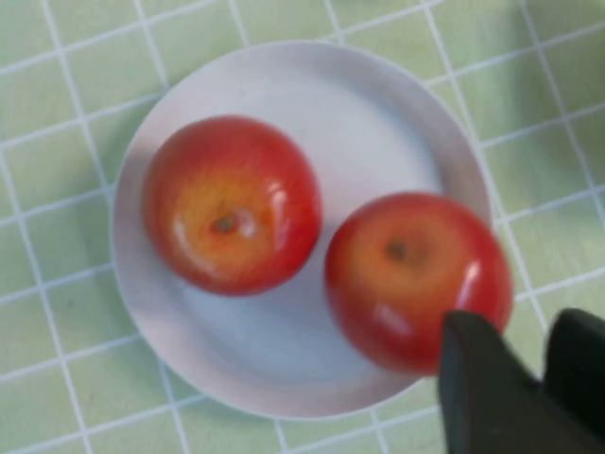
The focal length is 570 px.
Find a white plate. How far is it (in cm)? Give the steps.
Pixel: (267, 354)
Edge pixels: (211, 395), (370, 54)
Span in the image = sqrt((370 - 211)**2 + (395 - 54)**2) = 376 px
True span ~ 18.3 cm
Distance from the camera = focal length * true span / span in the image = 570 * 18.3 / 376 = 27.7 cm
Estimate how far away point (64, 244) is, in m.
0.304
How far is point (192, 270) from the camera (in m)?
0.231
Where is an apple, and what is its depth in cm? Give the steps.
Pixel: (232, 200)
Edge pixels: (231, 115), (231, 294)
Span in the image = 294 - 115 = 179 px
True span ~ 7.5 cm
Distance from the camera = focal length * true span / span in the image = 570 * 7.5 / 179 = 23.9 cm
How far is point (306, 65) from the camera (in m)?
0.294
